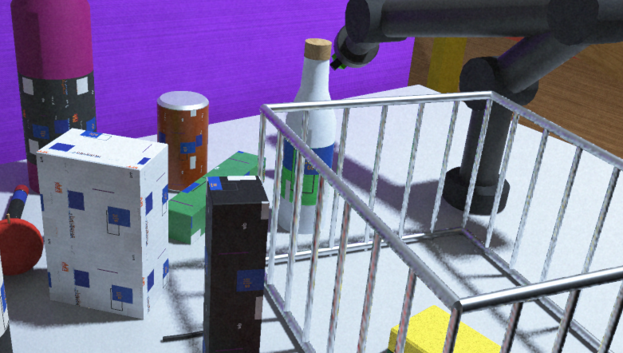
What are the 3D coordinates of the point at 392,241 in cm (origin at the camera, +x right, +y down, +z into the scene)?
(5.4, 4.4, 45.3)

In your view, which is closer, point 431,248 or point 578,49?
point 578,49

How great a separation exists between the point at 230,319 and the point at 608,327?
0.281 metres

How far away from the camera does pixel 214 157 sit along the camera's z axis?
1008 mm

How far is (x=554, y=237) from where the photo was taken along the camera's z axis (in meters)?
0.706

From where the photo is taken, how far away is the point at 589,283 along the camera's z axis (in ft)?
1.410

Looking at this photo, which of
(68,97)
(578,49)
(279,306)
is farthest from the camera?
(68,97)

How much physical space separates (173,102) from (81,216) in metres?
0.272

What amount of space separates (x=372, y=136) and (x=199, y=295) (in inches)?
20.91

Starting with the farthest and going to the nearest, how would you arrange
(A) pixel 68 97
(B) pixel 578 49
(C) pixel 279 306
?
1. (A) pixel 68 97
2. (B) pixel 578 49
3. (C) pixel 279 306

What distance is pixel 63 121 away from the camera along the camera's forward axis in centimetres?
81.8

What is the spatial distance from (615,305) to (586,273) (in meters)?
0.049

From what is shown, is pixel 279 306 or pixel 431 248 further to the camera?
pixel 431 248

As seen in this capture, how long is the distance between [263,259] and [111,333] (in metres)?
0.202

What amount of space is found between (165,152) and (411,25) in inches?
16.49

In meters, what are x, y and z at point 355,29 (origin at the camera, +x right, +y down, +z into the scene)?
(0.063, -0.210, 0.965)

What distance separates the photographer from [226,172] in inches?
34.46

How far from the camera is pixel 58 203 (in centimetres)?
61.6

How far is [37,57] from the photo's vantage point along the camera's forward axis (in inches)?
30.73

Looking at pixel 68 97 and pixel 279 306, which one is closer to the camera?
pixel 279 306

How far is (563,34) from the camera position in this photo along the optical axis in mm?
732

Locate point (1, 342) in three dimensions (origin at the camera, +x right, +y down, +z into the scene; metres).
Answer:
(-0.256, 0.137, 0.558)

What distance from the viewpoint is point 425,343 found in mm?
607
